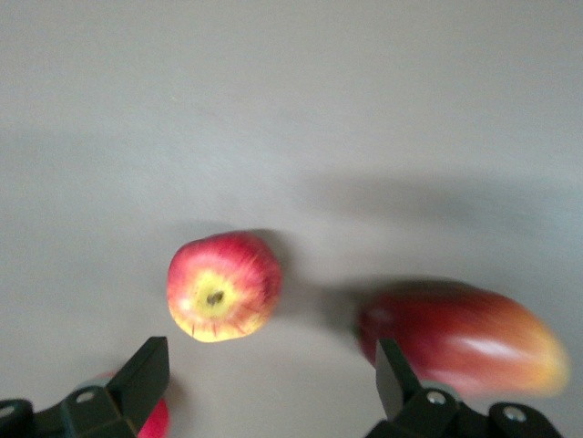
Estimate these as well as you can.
If the end effector should aim straight at the apple at (223, 287), what in-plane move is needed?
a. right by 3.1 centimeters and down by 2.1 centimeters
b. right by 3.1 centimeters and up by 2.1 centimeters
c. left by 3.1 centimeters and down by 2.1 centimeters
d. left by 3.1 centimeters and up by 2.1 centimeters
=> d
How deep is the apple at (223, 287) relative to the fingertips, in the gripper's pointing direction?
a. 2.0 centimeters
b. 9.4 centimeters
c. 4.4 centimeters
=> c
